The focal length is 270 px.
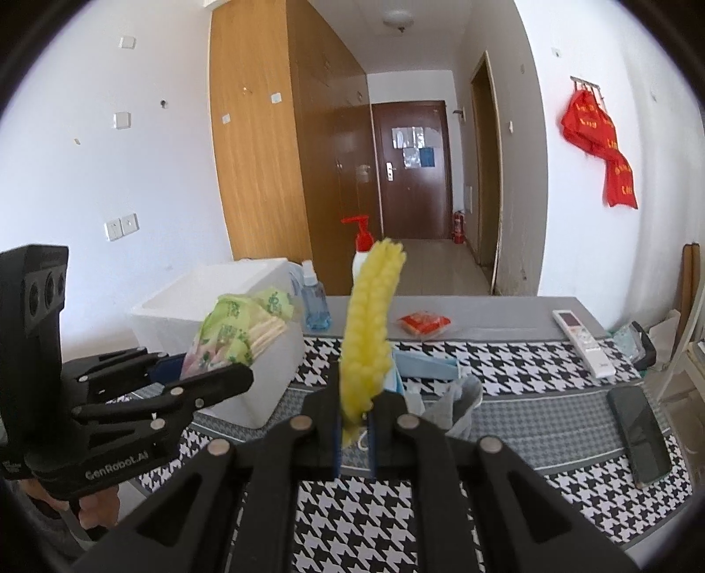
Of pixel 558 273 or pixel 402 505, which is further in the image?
pixel 558 273

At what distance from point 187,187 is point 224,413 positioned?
4.671 ft

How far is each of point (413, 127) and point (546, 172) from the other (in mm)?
2772

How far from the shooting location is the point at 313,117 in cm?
140.5

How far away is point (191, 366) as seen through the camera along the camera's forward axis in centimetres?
14.1

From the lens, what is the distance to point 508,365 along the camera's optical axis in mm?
343

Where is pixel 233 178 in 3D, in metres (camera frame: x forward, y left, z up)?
(1.416, 0.731, 0.744)

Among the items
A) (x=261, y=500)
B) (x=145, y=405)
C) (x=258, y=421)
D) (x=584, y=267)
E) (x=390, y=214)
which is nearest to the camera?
(x=261, y=500)

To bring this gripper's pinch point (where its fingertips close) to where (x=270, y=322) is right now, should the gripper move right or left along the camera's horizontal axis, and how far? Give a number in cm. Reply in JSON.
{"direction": "left", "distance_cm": 5.3}

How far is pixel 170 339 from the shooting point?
0.25 meters

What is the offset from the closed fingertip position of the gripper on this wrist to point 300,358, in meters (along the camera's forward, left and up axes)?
(0.274, 0.082, -0.053)

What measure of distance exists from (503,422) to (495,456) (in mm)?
259

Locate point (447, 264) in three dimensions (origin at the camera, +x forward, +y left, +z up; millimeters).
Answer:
(2809, -1027, 390)

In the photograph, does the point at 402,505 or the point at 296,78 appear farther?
the point at 296,78

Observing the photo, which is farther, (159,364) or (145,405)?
(159,364)

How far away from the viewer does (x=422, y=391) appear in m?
0.33

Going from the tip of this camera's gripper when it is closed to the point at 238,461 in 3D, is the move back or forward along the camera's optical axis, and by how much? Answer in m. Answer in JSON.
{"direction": "back", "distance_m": 0.063}

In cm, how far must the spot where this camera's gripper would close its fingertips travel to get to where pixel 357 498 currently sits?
17.2

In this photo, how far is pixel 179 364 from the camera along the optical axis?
0.470 feet

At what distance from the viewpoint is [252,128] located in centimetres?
124.5

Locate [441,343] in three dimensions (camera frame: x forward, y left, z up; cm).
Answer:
(41.4, -14.2, -6.9)

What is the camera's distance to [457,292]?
86.14 inches

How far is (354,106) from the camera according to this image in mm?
2298

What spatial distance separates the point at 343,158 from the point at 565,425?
225.5 centimetres

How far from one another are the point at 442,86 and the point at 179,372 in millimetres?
4136

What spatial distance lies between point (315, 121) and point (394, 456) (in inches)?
72.23

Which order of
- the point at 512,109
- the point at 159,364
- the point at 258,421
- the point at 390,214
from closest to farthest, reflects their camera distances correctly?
the point at 159,364, the point at 258,421, the point at 512,109, the point at 390,214
